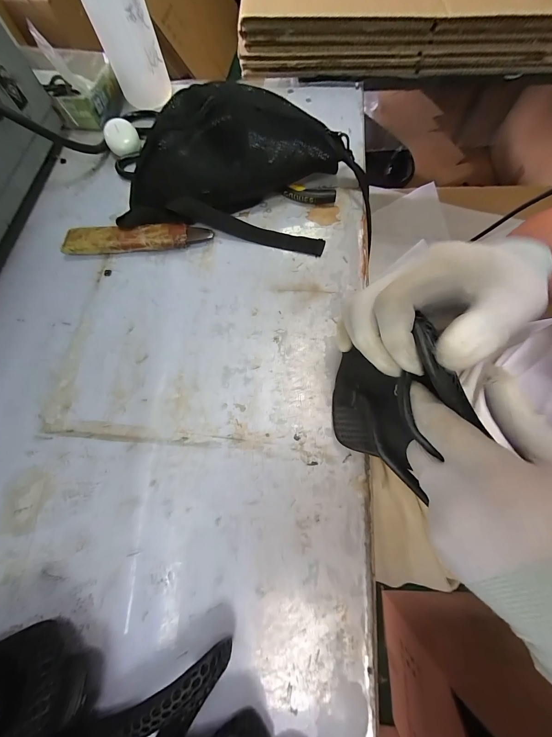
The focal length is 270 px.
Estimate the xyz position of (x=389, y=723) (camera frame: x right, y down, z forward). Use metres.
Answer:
(0.322, 1.001, 0.798)

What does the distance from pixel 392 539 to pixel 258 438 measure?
0.336 metres

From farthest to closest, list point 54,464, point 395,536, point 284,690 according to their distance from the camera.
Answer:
point 395,536, point 54,464, point 284,690

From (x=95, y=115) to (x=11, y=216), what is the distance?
0.709ft

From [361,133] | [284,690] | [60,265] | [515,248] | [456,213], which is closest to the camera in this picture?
[515,248]

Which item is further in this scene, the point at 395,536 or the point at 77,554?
the point at 395,536

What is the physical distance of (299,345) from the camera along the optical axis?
306mm

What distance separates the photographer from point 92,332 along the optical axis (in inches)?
12.83

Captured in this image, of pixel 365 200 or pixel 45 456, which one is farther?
pixel 365 200

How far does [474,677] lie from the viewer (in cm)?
49.1

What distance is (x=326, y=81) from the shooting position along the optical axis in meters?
0.444

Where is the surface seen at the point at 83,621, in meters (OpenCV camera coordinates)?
(-0.160, 0.209, 0.237)

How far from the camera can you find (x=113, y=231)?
0.352m

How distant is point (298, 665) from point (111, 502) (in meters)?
0.206

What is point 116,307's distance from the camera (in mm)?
335

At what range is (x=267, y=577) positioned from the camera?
0.242 meters

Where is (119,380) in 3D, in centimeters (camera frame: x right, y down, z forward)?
(-17.1, 1.2, 30.4)

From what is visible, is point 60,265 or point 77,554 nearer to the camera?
point 77,554

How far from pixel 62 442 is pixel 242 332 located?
216 mm

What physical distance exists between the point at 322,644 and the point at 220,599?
89 mm

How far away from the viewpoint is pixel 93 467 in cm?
27.6

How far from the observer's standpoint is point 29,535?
259mm

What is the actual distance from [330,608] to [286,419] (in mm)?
160
